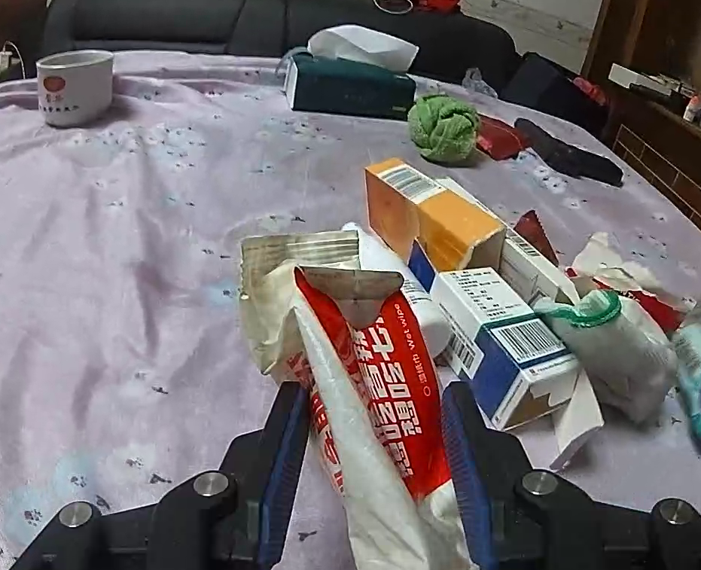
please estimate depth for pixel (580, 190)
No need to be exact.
Approximately 18in
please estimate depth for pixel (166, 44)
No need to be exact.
Approximately 53in
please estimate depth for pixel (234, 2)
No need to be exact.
Approximately 53in
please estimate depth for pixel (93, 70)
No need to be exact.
Approximately 15in
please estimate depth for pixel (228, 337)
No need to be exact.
Approximately 8in
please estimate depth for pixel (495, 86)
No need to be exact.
Approximately 55in
